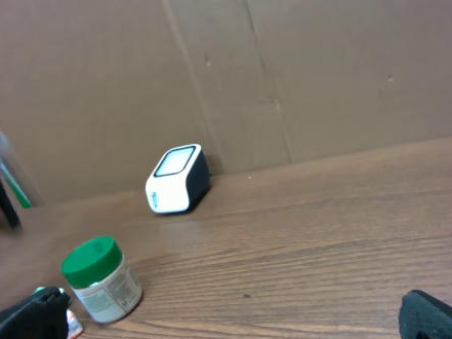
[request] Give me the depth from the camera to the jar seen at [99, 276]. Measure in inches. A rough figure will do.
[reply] 15
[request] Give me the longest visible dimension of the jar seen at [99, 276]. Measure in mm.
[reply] 100
